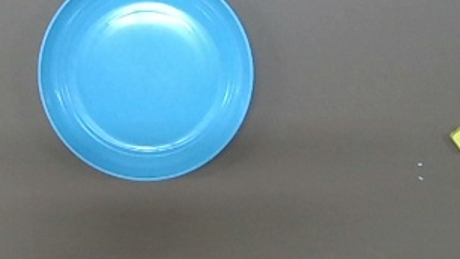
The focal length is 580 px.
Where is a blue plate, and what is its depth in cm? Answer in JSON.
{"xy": [146, 71], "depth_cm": 55.1}
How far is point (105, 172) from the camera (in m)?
0.544
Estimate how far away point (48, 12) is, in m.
0.555
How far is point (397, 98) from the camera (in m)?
0.555
